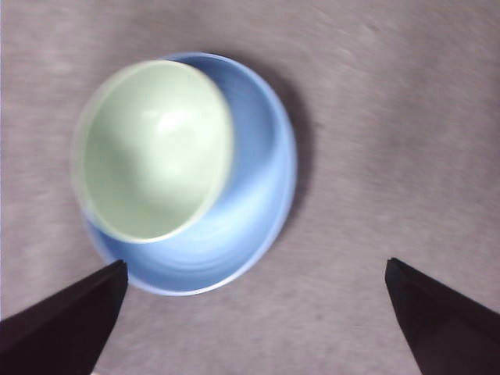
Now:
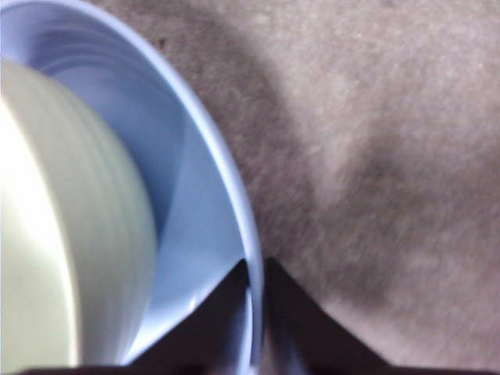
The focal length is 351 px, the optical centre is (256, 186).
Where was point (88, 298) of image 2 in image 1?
[90, 162]
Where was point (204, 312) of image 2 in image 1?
on the gripper
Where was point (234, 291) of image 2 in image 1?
on the gripper
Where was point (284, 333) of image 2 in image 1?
on the gripper
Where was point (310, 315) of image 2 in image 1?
on the gripper
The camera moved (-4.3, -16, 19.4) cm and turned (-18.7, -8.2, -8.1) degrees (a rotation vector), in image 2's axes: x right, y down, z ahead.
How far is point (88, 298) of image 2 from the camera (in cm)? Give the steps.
Same point in image 1: (90, 162)
Lens distortion: small
With the camera's turn undone = (90, 162) rotated by (18.7, 8.2, 8.1) degrees = (150, 24)
Shift in y = 24 - 298 = -274 px
Pixels from centre = 24 - 186 = -162 px
Depth = (focal length · move down - pixels from centre · move ahead) / shift = (351 · (-16) - (-162) · 19.4) / (-274) = (-5616 - (-3142.8)) / (-274) = -2473.2 / (-274) = 9.0 cm
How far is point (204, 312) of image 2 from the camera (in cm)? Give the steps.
Same point in image 1: it moves with the camera, so can't triangulate
Depth by eye ≈ 8.5 cm
